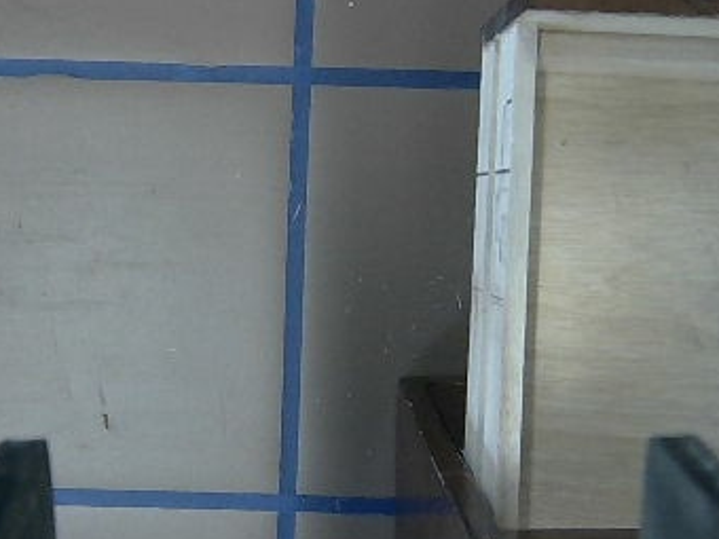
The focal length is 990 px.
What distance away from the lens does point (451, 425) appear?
0.473 meters

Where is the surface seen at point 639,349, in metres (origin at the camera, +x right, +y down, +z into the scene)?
(0.117, 0.033, 0.428)

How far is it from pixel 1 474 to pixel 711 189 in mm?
361

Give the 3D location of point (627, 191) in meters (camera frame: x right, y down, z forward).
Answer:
(0.112, -0.033, 0.425)

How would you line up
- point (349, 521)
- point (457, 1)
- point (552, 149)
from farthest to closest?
1. point (349, 521)
2. point (457, 1)
3. point (552, 149)

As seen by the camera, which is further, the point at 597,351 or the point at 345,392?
the point at 345,392

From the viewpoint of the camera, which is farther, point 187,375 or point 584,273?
point 187,375

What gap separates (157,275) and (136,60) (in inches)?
4.60

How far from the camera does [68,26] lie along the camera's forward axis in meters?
0.508

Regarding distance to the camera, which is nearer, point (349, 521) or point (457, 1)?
point (457, 1)

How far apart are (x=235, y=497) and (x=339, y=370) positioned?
0.092 m

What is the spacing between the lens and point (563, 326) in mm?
425

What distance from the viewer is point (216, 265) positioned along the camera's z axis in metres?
0.534

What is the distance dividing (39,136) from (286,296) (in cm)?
15.9

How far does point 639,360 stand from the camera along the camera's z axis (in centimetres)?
42.8

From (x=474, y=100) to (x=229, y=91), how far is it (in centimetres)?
13.1

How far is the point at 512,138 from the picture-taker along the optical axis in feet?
1.218

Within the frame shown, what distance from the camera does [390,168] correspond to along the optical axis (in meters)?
0.533

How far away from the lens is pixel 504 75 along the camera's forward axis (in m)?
0.385

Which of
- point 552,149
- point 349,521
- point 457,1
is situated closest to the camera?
point 552,149

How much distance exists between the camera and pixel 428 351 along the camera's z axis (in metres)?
0.550

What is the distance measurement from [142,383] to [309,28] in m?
0.214

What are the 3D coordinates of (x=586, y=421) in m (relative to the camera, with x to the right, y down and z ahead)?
(0.095, 0.063, 0.428)
